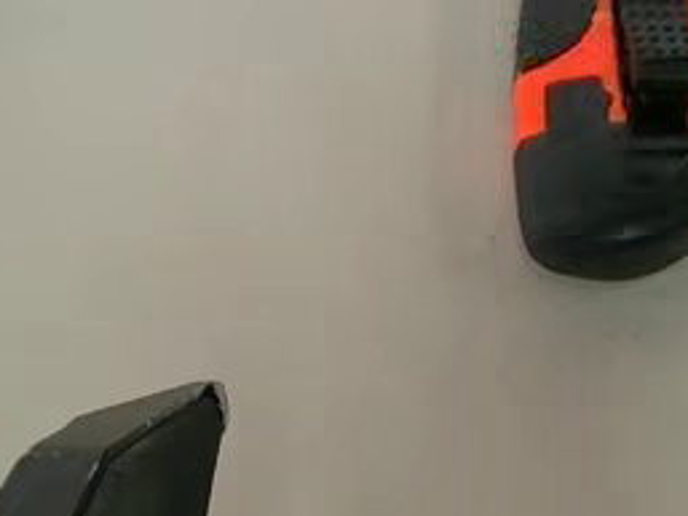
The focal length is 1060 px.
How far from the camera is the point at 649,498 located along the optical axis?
0.140 m

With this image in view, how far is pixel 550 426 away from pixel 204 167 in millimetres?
67

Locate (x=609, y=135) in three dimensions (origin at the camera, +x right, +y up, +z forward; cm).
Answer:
(3.8, 1.8, 15.1)

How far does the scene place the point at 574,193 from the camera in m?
0.151

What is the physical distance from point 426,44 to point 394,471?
0.072m

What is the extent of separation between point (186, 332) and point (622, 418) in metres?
0.064

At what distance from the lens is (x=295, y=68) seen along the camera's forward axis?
17.8 centimetres

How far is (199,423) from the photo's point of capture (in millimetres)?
98

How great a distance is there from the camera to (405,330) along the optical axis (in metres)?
0.155

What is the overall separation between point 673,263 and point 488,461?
0.135 feet

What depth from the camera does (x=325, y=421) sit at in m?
0.150

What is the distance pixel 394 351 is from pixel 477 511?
26mm

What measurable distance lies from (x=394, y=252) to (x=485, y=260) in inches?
0.54

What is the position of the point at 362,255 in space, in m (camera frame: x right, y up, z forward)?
(0.003, 0.000, 0.161)

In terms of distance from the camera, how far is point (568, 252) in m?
0.152

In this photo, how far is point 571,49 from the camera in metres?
0.161

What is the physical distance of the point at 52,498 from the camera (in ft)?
0.241

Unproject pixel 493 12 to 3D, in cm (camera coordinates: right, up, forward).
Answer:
(2.5, 4.0, 17.7)
